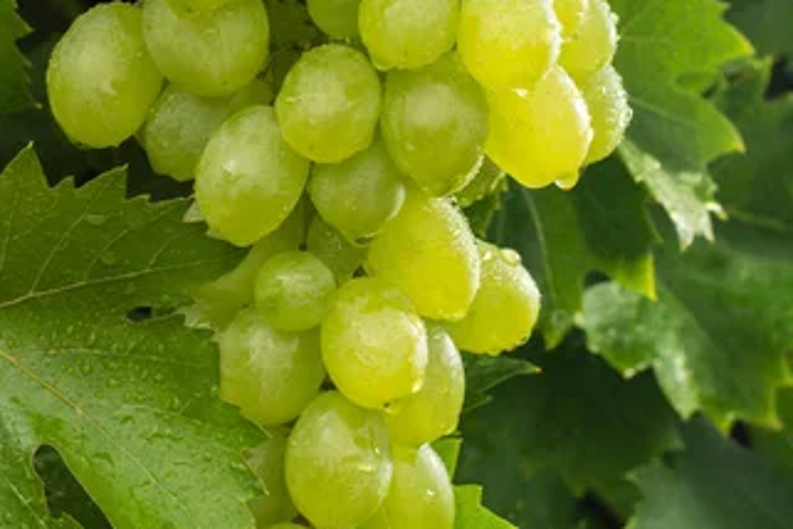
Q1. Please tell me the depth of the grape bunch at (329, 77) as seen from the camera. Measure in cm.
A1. approx. 45.8 centimetres

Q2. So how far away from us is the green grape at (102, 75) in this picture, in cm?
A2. approx. 47.5 centimetres

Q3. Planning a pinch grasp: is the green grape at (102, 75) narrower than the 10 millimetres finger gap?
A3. no

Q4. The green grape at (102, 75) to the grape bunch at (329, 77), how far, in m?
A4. approx. 0.044 metres

